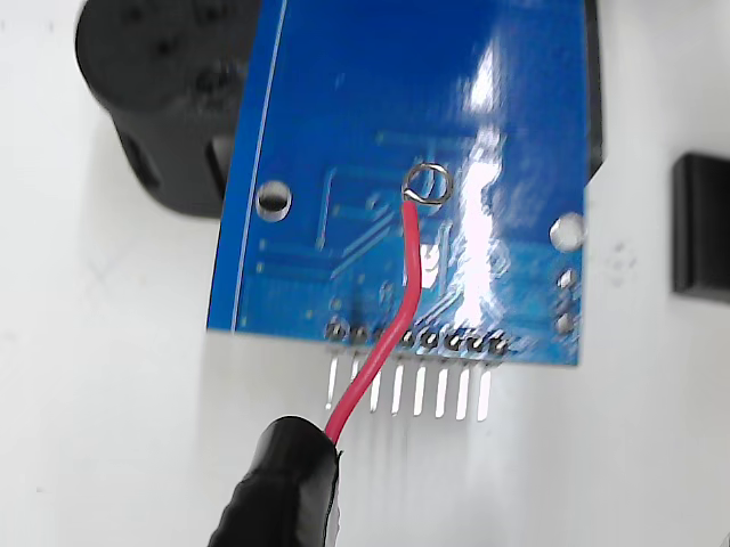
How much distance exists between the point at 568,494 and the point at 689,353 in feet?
0.213

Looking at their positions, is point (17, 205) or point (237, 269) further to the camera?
point (17, 205)

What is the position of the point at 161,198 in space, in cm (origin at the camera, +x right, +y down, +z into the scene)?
(-7.5, -2.6, 25.2)

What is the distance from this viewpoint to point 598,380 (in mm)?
248

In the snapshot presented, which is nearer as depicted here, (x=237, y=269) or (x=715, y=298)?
(x=237, y=269)

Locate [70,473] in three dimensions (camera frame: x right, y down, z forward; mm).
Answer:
(-105, 65, 233)

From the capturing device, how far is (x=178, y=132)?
201 mm

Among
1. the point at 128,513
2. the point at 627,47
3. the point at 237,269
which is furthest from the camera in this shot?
the point at 627,47

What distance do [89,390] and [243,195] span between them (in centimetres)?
10.7

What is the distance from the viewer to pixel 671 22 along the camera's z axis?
0.292 m

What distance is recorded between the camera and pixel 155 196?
0.255 metres

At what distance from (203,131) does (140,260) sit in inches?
2.88

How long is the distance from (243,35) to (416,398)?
0.121 meters

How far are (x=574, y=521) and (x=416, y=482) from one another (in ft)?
0.174

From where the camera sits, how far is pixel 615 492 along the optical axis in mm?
238

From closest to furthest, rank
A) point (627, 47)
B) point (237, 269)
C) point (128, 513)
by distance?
point (237, 269) → point (128, 513) → point (627, 47)

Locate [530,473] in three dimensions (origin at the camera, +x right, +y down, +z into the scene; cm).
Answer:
(4.6, 6.2, 23.9)

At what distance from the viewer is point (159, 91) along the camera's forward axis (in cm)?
19.4

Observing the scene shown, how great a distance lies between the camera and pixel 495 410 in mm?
244

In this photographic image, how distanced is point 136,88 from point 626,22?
19.8 cm

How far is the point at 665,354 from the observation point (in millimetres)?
251

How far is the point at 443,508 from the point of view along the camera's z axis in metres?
0.235
